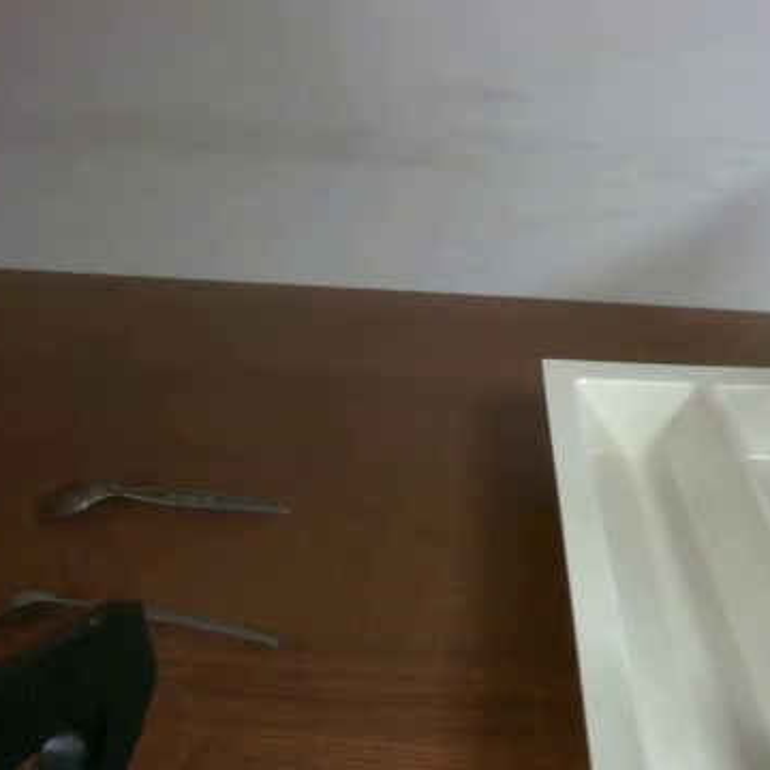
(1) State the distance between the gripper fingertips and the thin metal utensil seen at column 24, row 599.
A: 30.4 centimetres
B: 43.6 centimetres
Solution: A: 30.4 centimetres
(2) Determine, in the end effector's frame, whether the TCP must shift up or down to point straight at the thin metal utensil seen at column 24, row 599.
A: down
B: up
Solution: A: down
